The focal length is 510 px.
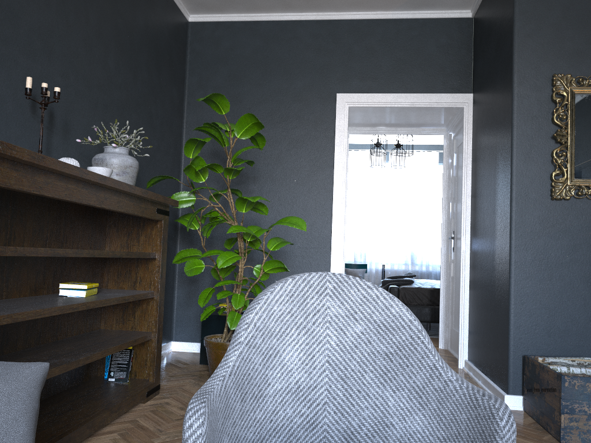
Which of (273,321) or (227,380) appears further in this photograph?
(273,321)

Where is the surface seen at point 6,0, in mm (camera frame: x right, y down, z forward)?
(-1274, -1012, 2257)

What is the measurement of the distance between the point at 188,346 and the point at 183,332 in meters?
0.13

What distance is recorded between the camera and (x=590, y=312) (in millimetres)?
3036

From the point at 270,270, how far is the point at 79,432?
1.47m

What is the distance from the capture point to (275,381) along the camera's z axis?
1.18 metres

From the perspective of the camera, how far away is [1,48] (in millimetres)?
2233

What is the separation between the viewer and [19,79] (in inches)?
93.0

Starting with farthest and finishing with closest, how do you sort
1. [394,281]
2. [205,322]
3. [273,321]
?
[394,281] → [205,322] → [273,321]

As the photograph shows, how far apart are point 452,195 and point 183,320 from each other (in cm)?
286

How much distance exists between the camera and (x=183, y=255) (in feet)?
11.8

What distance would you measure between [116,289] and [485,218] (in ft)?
8.48

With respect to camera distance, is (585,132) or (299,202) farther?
(299,202)

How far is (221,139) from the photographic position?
11.3 feet

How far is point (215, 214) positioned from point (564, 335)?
7.52 feet

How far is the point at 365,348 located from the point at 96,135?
2.43 meters

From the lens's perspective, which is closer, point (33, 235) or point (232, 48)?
point (33, 235)

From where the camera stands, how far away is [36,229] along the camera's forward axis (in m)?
2.45

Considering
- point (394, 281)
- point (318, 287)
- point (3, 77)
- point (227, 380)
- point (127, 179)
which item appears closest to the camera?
point (227, 380)

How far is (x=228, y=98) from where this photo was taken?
14.9ft

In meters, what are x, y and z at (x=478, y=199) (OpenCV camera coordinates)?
(1.42, -0.23, 3.98)

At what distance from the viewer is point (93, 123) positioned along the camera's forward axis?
3.03 metres

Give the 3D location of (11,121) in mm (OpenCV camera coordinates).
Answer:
(-1284, -490, 2316)
